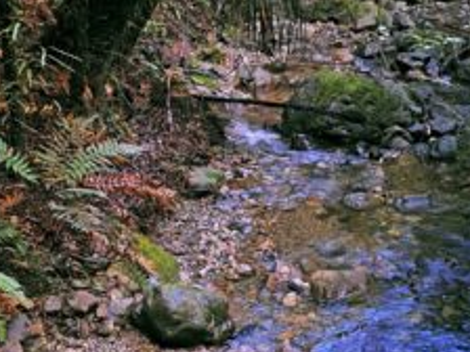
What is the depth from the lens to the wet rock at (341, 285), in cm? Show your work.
Edges: (309, 285), (367, 285)
Real span across the view ~ 36.5 cm
Span in the image = 367 - 309 = 58 px
Focal length ~ 900 px
Depth = focal length * real span / span in the image = 900 * 36.5 / 58 = 566.4 cm
